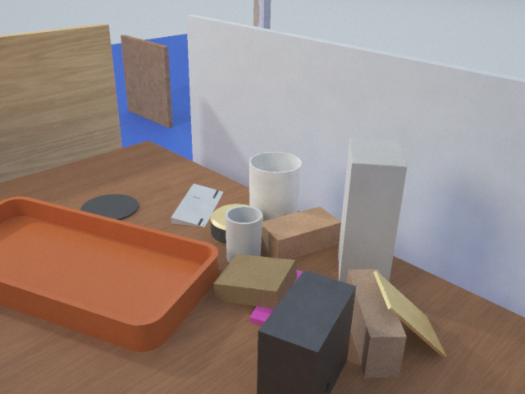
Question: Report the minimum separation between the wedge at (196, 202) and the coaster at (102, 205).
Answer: Approximately 7.2 centimetres.

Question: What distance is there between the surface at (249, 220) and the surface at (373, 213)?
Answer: Approximately 19.6 centimetres.

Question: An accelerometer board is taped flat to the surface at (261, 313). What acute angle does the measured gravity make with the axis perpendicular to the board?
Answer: Approximately 0°.

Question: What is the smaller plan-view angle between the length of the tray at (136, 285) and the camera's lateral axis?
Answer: Approximately 23°.

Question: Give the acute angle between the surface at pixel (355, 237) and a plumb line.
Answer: Approximately 0°.

